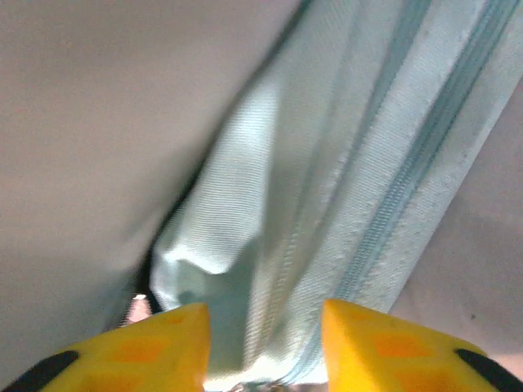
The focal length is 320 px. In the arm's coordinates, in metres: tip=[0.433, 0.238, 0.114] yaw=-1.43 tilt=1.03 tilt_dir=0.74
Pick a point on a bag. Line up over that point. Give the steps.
Bag: at (346, 149)
Spot straight below the gripper: (317, 315)
Error right in the image ≈ 0.025 m
Error up in the image ≈ 0.051 m
Image right, in the arm's axes = (cos(yaw), sin(yaw)) = (cos(-1.43), sin(-1.43)) = (0.140, -0.990)
Image up, in the arm's axes = (-sin(yaw), cos(yaw)) = (0.990, 0.140)
Move = error right × image right + error up × image up = 0.025 × (0.140, -0.990) + 0.051 × (0.990, 0.140) = (0.054, -0.018) m
Target = tip + move = (0.433, 0.238) + (0.054, -0.018) = (0.487, 0.220) m
Distance to move = √(0.054² + (-0.018)²) = 0.057 m
Lined up before moving (within 0.02 m)? 0.057 ≥ 0.02, so no
